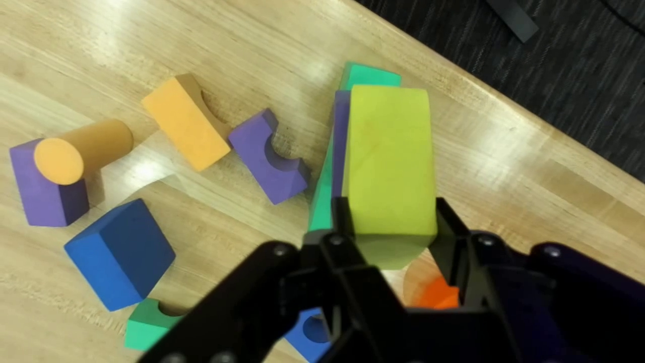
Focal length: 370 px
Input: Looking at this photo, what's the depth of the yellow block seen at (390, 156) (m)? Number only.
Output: 0.163
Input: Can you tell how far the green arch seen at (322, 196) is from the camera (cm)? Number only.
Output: 29.0
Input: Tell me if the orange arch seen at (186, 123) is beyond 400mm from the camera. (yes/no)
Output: No
